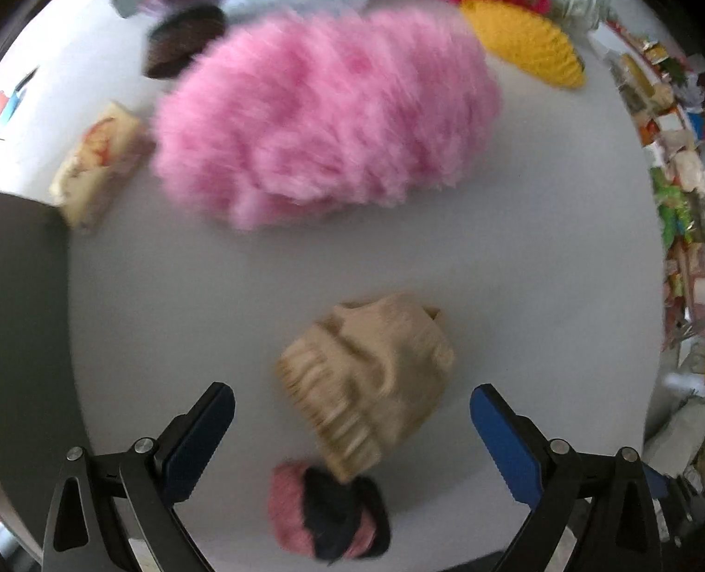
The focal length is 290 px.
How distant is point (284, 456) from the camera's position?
0.373ft

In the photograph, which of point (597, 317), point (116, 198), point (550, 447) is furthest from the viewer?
point (597, 317)

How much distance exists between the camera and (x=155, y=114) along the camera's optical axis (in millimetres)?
102

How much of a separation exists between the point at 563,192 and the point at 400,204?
10.1cm

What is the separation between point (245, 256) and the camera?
0.110 meters

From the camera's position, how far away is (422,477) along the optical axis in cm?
12.0

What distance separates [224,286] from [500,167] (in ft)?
0.455

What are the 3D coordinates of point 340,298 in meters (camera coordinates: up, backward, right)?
(-0.005, -0.114, -0.005)

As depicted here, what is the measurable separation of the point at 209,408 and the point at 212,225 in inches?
2.86

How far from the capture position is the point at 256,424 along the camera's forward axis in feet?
0.368

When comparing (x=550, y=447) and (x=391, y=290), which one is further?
(x=391, y=290)

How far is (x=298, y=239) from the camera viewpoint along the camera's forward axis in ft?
0.367

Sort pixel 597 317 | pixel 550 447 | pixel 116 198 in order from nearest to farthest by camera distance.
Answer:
pixel 550 447, pixel 116 198, pixel 597 317

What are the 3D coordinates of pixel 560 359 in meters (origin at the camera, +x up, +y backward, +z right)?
(-0.039, -0.126, 0.117)

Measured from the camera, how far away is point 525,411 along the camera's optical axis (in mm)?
125

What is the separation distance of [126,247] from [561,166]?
235 millimetres

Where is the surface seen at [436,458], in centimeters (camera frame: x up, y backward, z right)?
(-8.6, -12.0, 4.2)

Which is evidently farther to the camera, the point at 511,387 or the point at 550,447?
the point at 511,387

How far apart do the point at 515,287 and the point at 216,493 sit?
0.617 ft

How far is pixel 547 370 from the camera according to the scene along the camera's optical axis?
0.125m

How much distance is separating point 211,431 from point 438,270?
10.8 centimetres

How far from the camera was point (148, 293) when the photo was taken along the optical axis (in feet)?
0.348

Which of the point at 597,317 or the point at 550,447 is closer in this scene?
the point at 550,447
